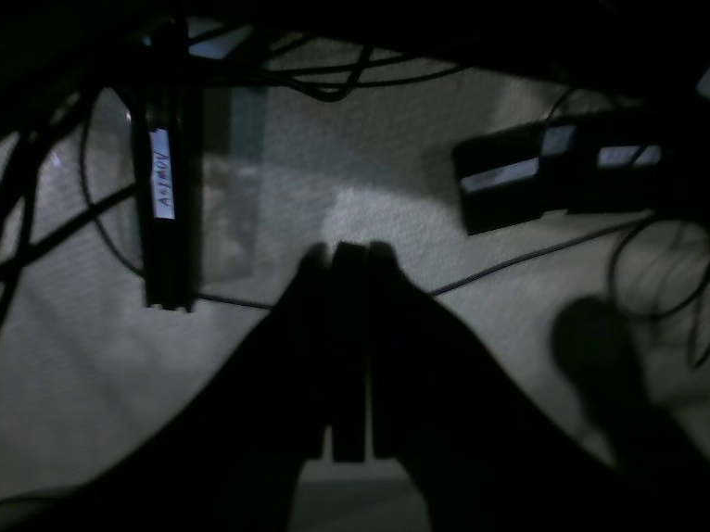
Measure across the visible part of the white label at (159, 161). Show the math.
Physical size: about 8.3 cm
Edges: (157, 128), (164, 218)
Size in pixels = sqrt((164 - 157)^2 + (218 - 128)^2) = 90 px
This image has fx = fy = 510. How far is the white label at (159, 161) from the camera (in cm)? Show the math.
Distance = focal length * physical size / size in pixels = 510 * 8.3 / 90 = 47.0 cm
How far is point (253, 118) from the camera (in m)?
0.523
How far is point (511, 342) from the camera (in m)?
0.728
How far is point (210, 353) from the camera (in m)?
0.628
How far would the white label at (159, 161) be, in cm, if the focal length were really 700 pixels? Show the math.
Distance = focal length * physical size / size in pixels = 700 * 8.3 / 90 = 64.6 cm
